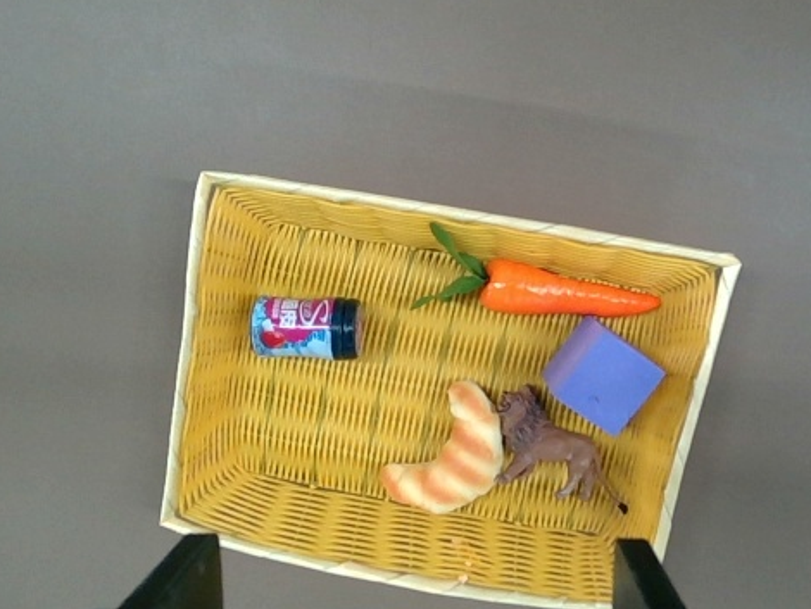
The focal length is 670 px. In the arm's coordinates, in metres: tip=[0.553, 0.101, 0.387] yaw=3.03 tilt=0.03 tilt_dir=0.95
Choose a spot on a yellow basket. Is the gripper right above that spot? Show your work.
Yellow basket: pixel (282, 444)
Spot straight below the gripper: (458, 315)
Error right in the image ≈ -0.150 m
Error up in the image ≈ -0.107 m
Image right, in the arm's axes = (cos(yaw), sin(yaw)) = (cos(3.03), sin(3.03)) = (-0.994, 0.111)
Image up, in the arm's axes = (-sin(yaw), cos(yaw)) = (-0.111, -0.994)
Move = error right · image right + error up · image up = -0.150 · (-0.994, 0.111) + (-0.107) · (-0.111, -0.994) = (0.161, 0.090) m
Goal = tip + move = (0.553, 0.101) + (0.161, 0.090) = (0.714, 0.191) m
Distance to move = √(0.161² + 0.090²) = 0.184 m
Lined up (within 0.02 m)? 0.184 ≥ 0.02, so no
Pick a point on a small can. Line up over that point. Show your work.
Small can: pixel (301, 328)
Spot straight below the gripper: (458, 315)
Error right in the image ≈ -0.116 m
Error up in the image ≈ -0.001 m
Image right, in the arm's axes = (cos(yaw), sin(yaw)) = (cos(3.03), sin(3.03)) = (-0.994, 0.111)
Image up, in the arm's axes = (-sin(yaw), cos(yaw)) = (-0.111, -0.994)
Move = error right · image right + error up · image up = -0.116 · (-0.994, 0.111) + (-0.001) · (-0.111, -0.994) = (0.115, -0.012) m
Goal = tip + move = (0.553, 0.101) + (0.115, -0.012) = (0.668, 0.089) m
Distance to move = √(0.115² + (-0.012)²) = 0.116 m
Already lined up (within 0.02 m)? 0.116 ≥ 0.02, so no
